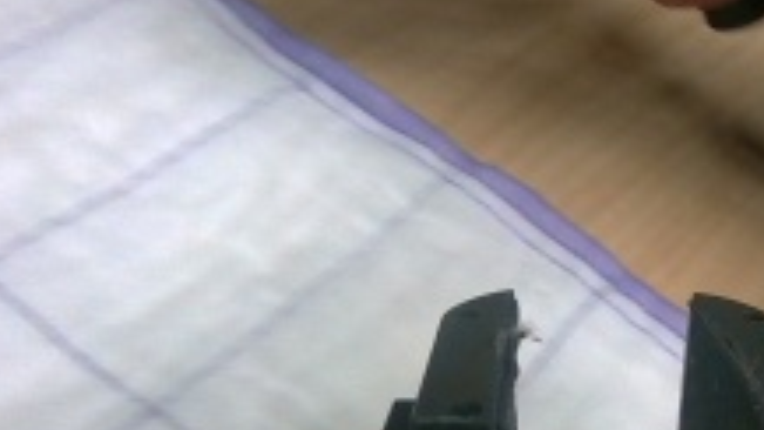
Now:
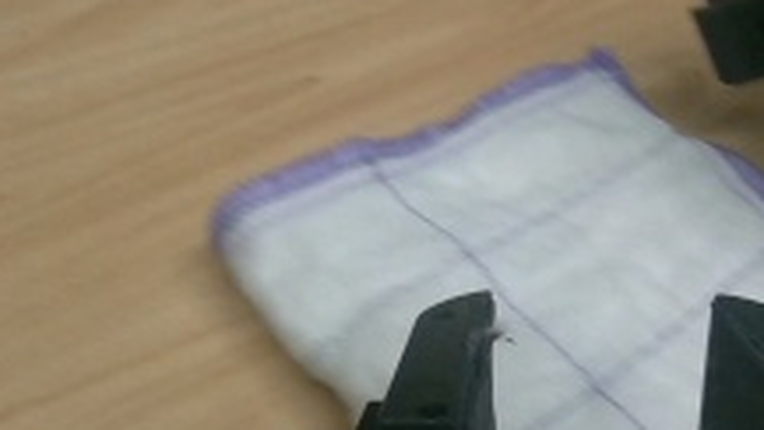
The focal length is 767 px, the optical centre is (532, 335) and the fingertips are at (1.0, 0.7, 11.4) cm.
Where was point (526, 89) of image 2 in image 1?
out of view
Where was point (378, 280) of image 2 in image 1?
out of view
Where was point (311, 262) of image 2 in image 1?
out of view
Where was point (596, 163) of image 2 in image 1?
[38, 10]
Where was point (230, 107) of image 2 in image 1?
out of view
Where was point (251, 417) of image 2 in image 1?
out of view
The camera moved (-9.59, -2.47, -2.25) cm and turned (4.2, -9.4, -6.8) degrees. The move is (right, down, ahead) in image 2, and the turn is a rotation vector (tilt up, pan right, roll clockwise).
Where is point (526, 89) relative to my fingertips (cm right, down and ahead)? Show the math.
Match in image 1: out of view, so can't triangulate
Depth by eye ~ 23.3 cm
Right of the camera = (x - centre x) * depth / focal length = (526 - 532) * 23.3 / 767 = -0.2 cm
Down from the camera = (y - centre y) * depth / focal length = (89 - 335) * 23.3 / 767 = -7.5 cm
From the fingertips = (right, down, depth) - fingertips = (-0.2, -7.5, 23.3) - (1.0, 0.7, 11.4) = (-1.2, -8.2, 11.9) cm
Between the fingers? no
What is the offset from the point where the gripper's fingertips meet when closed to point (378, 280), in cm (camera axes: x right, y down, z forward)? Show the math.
Match in image 1: out of view, so can't triangulate
Depth by eye ~ 18.6 cm
Right of the camera = (x - centre x) * depth / focal length = (378 - 532) * 18.6 / 767 = -3.7 cm
Down from the camera = (y - centre y) * depth / focal length = (280 - 335) * 18.6 / 767 = -1.3 cm
From the fingertips = (right, down, depth) - fingertips = (-3.7, -1.3, 18.6) - (1.0, 0.7, 11.4) = (-4.7, -2.0, 7.2) cm
Between the fingers? no
